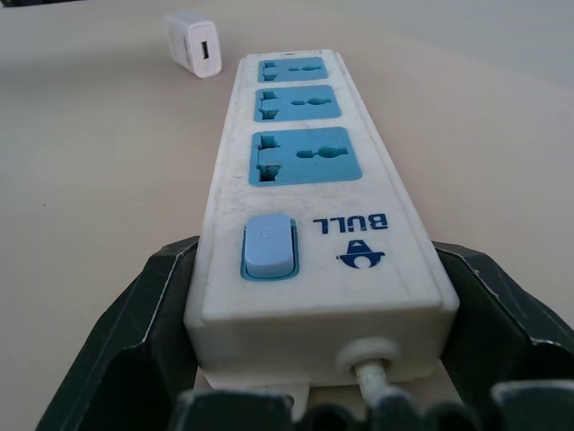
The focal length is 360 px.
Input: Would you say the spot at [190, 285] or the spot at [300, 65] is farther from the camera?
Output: Between the spot at [190, 285] and the spot at [300, 65], the one lying at greater depth is the spot at [300, 65].
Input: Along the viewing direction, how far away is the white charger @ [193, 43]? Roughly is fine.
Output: The white charger @ [193, 43] is at a depth of 239 millimeters.
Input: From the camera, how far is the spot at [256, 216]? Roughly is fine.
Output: The image puts the spot at [256, 216] at a depth of 82 millimeters.
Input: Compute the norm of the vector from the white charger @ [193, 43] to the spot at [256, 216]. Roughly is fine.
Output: Taking depth into account, the white charger @ [193, 43] and the spot at [256, 216] are 202 millimeters apart.
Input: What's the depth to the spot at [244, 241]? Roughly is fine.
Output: Relative to the camera, the spot at [244, 241] sits at a depth of 80 millimeters.
